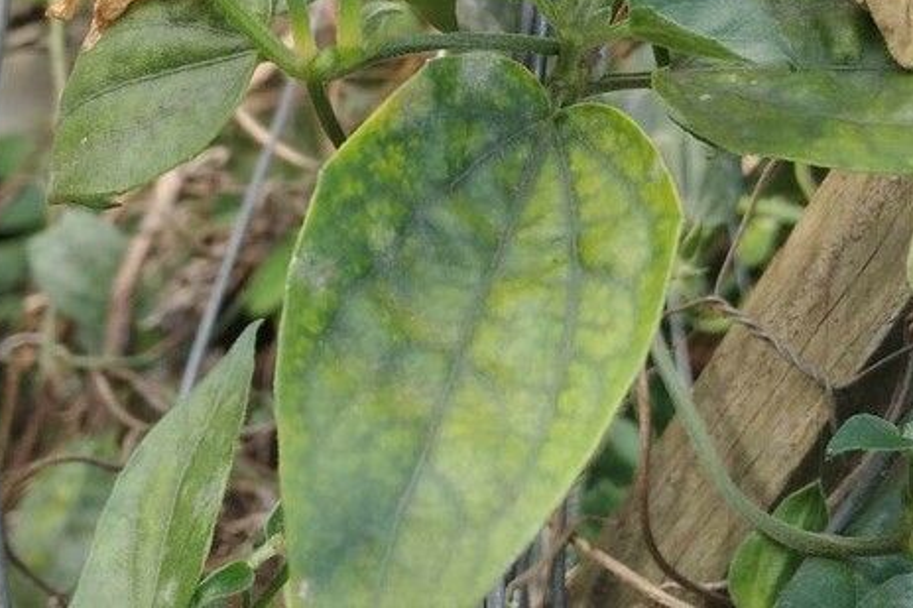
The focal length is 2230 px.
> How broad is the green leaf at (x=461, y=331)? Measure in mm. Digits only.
50
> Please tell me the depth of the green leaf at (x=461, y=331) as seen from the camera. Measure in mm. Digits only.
317
